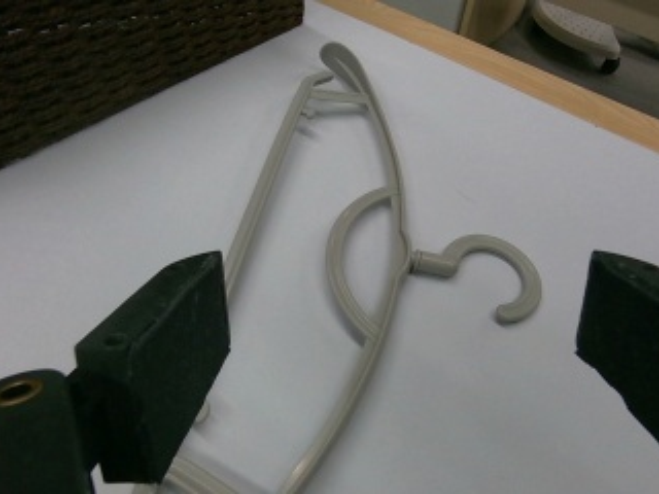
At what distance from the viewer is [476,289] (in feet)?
0.88

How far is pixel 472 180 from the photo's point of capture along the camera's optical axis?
328 millimetres

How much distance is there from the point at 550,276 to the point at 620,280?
0.21 meters

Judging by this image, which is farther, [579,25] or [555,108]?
[579,25]

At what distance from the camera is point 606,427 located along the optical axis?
21.7 cm

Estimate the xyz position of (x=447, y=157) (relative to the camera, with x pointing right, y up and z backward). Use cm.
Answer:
(9.3, 7.0, -34.3)

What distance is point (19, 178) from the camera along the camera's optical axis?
1.025 feet

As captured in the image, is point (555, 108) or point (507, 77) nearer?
point (555, 108)

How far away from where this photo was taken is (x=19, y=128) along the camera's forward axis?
0.31 metres

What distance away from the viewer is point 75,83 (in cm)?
32.1

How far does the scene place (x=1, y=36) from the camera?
0.903 feet

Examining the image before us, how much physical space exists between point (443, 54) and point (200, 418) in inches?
17.36

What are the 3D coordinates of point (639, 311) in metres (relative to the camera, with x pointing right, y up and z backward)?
(0.056, -0.012, -0.076)

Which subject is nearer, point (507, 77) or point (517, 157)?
point (517, 157)

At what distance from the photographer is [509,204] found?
0.31m

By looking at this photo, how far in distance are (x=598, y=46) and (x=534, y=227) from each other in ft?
5.54

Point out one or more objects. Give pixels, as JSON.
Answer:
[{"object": "loose hanger", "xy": [371, 256]}]

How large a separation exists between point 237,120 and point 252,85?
51 mm
